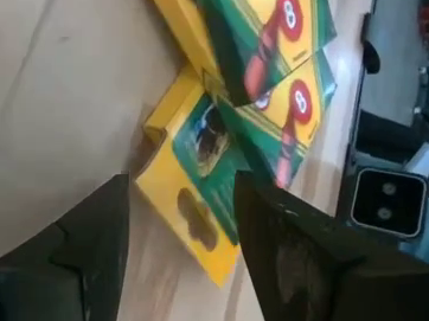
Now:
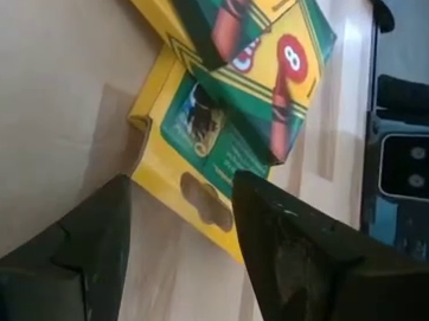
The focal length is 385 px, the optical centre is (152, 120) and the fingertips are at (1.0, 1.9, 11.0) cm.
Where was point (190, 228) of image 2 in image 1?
[180, 242]
